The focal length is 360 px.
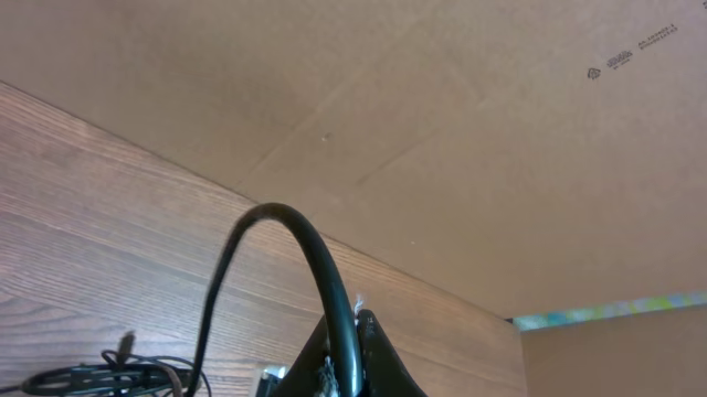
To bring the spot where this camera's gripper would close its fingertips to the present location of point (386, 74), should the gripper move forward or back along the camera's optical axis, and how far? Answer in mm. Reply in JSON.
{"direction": "forward", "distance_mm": 321}

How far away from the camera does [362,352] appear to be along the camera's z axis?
69 mm

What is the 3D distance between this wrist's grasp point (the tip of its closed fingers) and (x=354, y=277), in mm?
653

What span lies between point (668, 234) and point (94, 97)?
0.924m

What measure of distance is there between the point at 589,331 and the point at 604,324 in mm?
40

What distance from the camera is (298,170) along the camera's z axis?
1.894 ft

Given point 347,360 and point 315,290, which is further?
point 315,290

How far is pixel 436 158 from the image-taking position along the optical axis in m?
0.518

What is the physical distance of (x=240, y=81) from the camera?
0.448 metres

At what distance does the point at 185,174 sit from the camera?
0.599 m

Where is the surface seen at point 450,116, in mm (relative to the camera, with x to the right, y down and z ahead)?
(121, -105, 453)

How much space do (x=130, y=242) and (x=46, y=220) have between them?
0.324 feet

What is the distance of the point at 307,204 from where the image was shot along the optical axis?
0.651 m

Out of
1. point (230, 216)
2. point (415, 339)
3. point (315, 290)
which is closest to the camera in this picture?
point (230, 216)

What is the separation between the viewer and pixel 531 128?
45.4 centimetres

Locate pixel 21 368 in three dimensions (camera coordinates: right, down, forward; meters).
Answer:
(-0.366, 0.186, 0.391)

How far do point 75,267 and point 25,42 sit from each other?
0.284 metres

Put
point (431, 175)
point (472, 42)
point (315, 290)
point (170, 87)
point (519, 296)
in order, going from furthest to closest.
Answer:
point (519, 296)
point (315, 290)
point (431, 175)
point (170, 87)
point (472, 42)

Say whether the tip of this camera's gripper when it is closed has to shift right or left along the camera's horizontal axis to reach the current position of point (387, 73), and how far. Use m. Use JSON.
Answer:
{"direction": "right", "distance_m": 0.039}

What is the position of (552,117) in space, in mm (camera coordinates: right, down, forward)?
(243, -101, 436)

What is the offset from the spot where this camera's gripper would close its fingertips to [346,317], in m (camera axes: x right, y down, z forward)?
(-0.001, -0.009, -0.020)

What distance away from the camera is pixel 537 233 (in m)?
0.644

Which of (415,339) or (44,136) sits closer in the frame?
(44,136)

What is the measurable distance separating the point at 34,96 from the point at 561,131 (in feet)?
2.367

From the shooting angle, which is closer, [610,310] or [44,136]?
[44,136]

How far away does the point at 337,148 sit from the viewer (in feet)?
1.729

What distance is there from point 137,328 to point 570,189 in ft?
2.114
